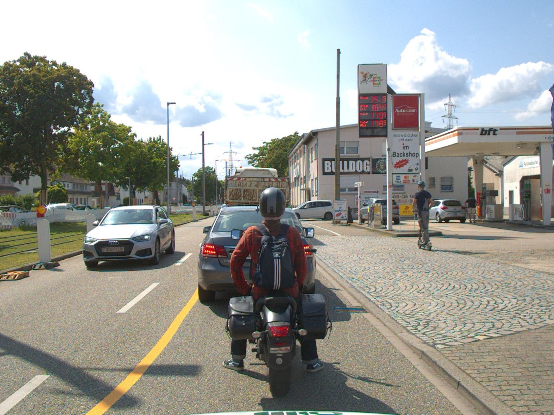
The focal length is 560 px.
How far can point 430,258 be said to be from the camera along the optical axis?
1454 cm

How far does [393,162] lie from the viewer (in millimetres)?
25677

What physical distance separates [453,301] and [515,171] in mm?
43839

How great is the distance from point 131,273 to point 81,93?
32.6 m

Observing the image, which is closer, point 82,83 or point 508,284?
point 508,284

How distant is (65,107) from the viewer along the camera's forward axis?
133 ft

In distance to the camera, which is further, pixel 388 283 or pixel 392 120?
pixel 392 120

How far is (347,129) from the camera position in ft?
163

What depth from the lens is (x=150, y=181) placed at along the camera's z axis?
74.5 metres

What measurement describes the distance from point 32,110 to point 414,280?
33584 mm

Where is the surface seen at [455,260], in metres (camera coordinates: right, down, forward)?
(4.35, 1.24, 13.72)

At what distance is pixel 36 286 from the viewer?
10954 mm

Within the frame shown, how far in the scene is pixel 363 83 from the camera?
25528mm

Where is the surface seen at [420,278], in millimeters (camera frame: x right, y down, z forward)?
(2798, 1322, 10927)

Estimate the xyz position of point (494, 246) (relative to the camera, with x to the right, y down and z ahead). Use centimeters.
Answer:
(693, 119, 1792)

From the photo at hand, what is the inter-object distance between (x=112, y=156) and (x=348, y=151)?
2449 cm

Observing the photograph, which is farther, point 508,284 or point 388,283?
point 388,283

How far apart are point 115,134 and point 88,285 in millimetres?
49242

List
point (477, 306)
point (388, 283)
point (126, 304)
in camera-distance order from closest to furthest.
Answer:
1. point (477, 306)
2. point (126, 304)
3. point (388, 283)

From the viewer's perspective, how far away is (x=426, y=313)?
7719 millimetres

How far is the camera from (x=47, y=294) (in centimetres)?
991

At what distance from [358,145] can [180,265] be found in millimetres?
38137

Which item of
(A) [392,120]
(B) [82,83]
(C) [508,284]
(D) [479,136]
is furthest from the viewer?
(B) [82,83]
